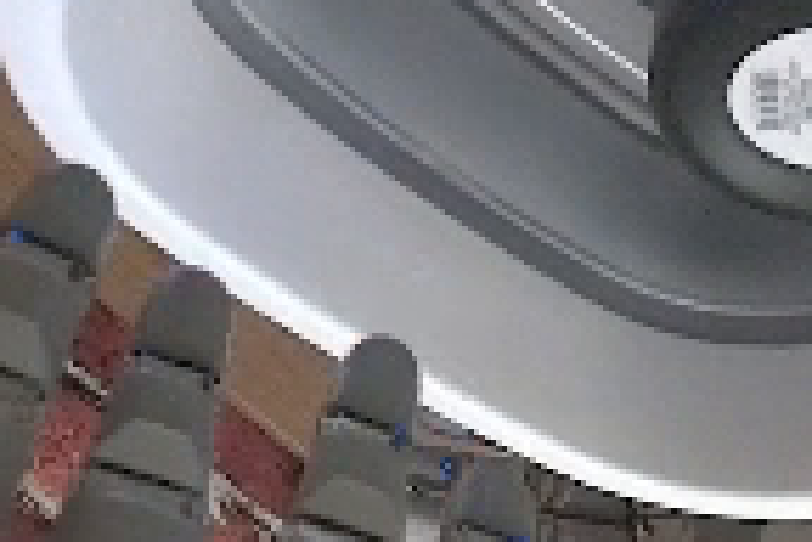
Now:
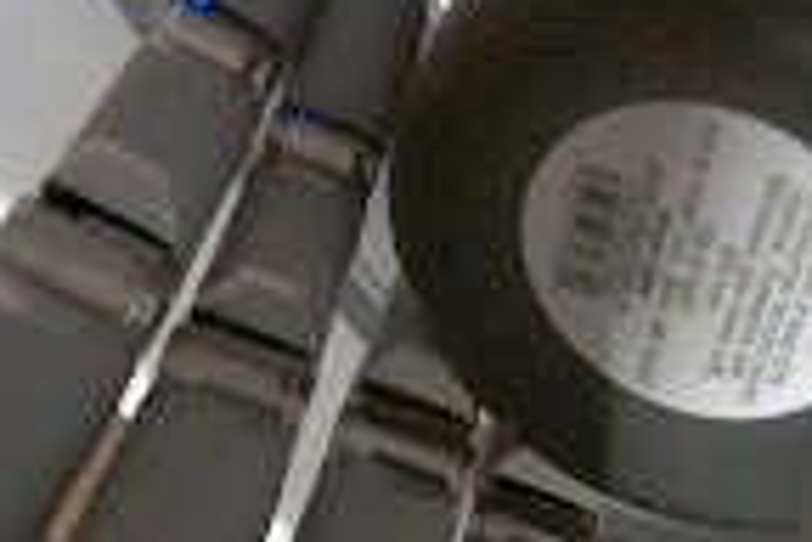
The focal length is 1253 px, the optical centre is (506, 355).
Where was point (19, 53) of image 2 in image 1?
[237, 162]
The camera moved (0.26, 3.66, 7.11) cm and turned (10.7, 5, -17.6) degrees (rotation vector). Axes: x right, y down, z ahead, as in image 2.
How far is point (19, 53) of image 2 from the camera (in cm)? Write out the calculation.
Same point in image 1: (237, 162)
Lens distortion: small, but non-square pixels can throw off triangulation
Depth by eye ≈ 20.2 cm
